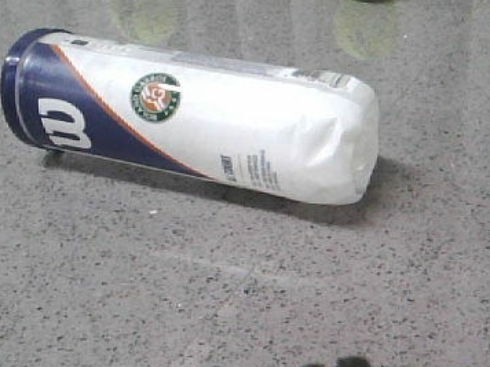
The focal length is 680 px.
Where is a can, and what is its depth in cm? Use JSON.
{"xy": [289, 132], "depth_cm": 35.2}
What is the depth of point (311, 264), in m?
0.36
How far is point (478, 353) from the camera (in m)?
0.31
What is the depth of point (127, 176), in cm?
42.0
